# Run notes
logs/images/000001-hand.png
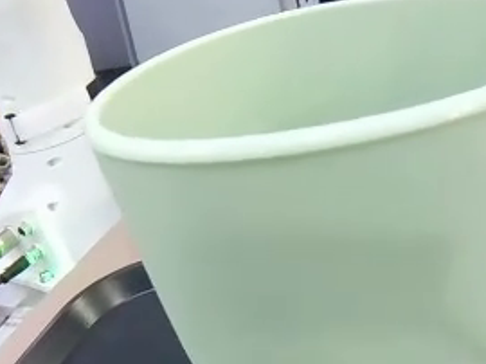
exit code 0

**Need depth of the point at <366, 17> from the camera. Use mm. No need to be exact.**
around 128 millimetres

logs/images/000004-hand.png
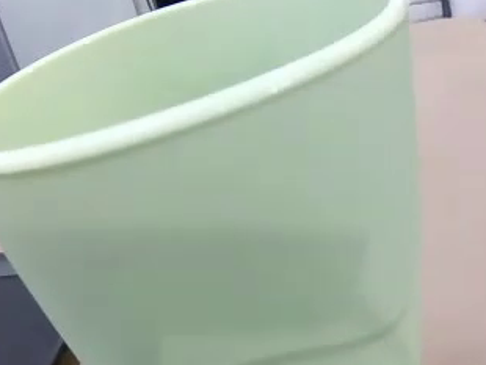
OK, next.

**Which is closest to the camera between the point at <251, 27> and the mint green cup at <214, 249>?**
the mint green cup at <214, 249>

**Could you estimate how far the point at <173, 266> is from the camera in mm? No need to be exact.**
around 66 millimetres

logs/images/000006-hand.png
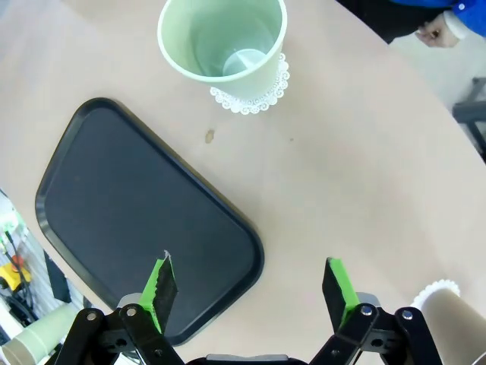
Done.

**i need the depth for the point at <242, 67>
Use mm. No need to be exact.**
around 304 millimetres

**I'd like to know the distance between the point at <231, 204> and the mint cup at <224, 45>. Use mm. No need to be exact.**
around 187 millimetres

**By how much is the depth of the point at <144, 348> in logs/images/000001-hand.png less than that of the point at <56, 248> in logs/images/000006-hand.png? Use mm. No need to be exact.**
77 millimetres

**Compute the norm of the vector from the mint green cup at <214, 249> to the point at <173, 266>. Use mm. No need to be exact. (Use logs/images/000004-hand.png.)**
around 5 millimetres

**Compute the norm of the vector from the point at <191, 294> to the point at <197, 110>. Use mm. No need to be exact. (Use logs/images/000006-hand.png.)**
around 244 millimetres

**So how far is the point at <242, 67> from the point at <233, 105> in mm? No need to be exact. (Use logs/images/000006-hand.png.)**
around 49 millimetres

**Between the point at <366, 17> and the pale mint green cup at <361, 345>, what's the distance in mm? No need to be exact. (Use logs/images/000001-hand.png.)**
around 73 millimetres

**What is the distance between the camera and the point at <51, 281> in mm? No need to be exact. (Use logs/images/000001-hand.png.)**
around 656 millimetres

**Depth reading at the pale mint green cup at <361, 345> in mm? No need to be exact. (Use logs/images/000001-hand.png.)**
around 80 millimetres

